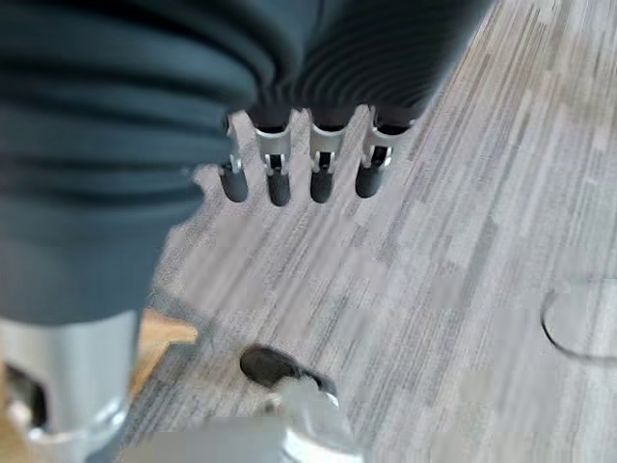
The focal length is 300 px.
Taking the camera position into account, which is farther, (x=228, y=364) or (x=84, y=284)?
(x=228, y=364)

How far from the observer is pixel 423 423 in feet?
2.002

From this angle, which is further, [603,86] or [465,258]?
[603,86]

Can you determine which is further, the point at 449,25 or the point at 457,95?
the point at 457,95

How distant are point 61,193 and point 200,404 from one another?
620 mm

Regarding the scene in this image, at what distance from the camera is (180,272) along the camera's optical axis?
2.066ft

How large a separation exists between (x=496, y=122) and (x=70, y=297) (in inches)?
38.85

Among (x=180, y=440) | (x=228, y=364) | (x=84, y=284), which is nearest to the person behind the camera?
(x=84, y=284)

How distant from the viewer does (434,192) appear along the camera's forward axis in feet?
2.394

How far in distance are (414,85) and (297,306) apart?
1.897ft

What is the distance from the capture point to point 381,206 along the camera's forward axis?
2.318ft

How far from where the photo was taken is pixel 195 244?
2.119 feet

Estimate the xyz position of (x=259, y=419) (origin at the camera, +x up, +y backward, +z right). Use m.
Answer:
(-0.140, -0.248, -0.028)

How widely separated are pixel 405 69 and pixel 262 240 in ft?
1.939

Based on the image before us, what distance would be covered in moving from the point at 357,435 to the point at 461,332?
1.007ft

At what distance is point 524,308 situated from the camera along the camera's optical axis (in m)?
0.686

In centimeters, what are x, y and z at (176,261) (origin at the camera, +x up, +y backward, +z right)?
(-3.3, -63.3, -24.3)

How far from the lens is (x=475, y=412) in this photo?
2.058ft

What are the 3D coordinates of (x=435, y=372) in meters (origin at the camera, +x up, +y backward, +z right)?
(-0.263, -0.634, 0.293)

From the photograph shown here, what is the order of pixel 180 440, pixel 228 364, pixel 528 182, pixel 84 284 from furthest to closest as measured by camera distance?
pixel 528 182
pixel 228 364
pixel 180 440
pixel 84 284

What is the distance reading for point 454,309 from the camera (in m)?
0.669

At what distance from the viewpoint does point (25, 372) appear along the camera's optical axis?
6.4 cm

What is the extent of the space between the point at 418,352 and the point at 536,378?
27.0 cm
